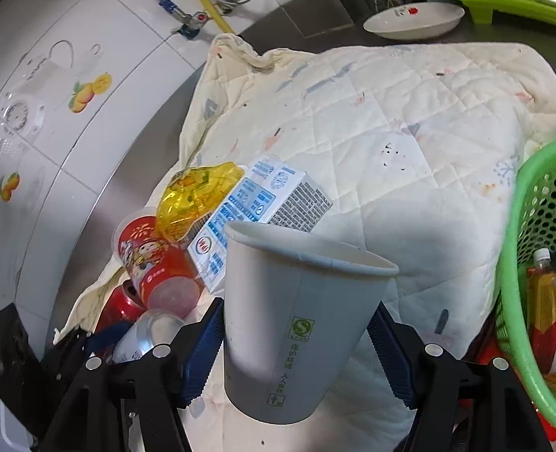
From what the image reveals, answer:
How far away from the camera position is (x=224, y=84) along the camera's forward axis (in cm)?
45.1

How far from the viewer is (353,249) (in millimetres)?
124

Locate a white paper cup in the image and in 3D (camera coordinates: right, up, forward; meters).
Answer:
(292,327), at (0.004, -0.033, 0.077)

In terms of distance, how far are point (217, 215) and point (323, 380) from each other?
152 mm

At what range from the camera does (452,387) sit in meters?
0.049

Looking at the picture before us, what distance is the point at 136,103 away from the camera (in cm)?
39.8

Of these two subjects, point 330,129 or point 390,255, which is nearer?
point 390,255

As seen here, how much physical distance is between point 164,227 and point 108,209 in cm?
30.3

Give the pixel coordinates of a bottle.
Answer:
[544, 291]

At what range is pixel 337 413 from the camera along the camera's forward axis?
0.369 feet

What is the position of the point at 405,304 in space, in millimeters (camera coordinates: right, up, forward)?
(72, -44, 124)

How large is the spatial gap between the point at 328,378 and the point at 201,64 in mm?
573

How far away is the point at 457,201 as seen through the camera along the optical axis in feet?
0.428

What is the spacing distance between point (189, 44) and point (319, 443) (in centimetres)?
64.3

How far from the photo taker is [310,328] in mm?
77

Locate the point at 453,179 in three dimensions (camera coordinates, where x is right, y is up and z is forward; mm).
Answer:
(117, 33, 138)

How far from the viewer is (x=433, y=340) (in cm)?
10.5

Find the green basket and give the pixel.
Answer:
(512, 266)

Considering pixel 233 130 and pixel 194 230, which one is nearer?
pixel 194 230

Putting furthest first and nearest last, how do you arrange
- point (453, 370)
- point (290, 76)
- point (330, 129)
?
1. point (290, 76)
2. point (330, 129)
3. point (453, 370)
